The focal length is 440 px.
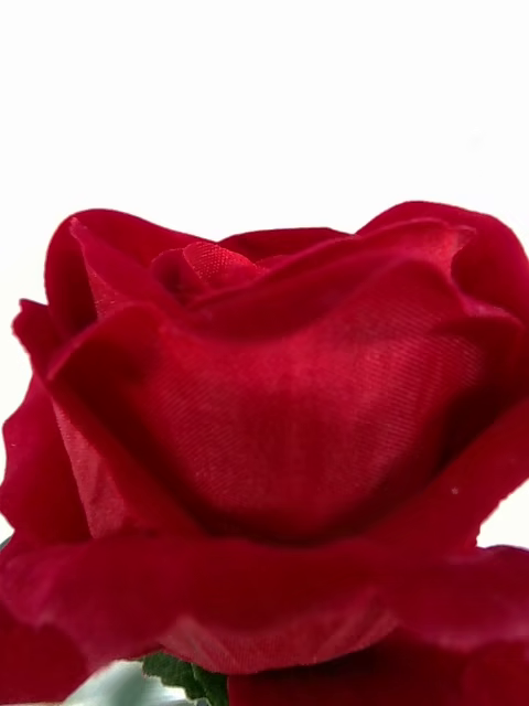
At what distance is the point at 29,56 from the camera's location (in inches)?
8.18

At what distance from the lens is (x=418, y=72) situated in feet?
0.747

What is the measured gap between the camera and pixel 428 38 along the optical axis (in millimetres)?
225

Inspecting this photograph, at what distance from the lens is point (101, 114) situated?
8.48 inches

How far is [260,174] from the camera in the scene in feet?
0.749

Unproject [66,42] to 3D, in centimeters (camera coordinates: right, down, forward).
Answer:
(-9.3, -15.2, 20.8)

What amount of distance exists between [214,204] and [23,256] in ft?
0.336

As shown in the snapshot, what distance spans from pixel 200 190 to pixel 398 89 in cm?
11.8

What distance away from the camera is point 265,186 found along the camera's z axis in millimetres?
229

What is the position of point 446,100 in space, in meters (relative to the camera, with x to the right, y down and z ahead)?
(0.101, -0.137, 0.231)

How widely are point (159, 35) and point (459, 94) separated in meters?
0.160

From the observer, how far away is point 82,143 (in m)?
0.217

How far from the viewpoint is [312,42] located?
0.220 metres

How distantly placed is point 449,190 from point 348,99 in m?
0.074

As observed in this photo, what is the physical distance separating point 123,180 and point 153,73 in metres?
0.054

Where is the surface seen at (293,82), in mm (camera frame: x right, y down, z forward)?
(18, -141, 222)

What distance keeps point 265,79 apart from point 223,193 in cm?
6.1

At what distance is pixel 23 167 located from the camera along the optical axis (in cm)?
21.6
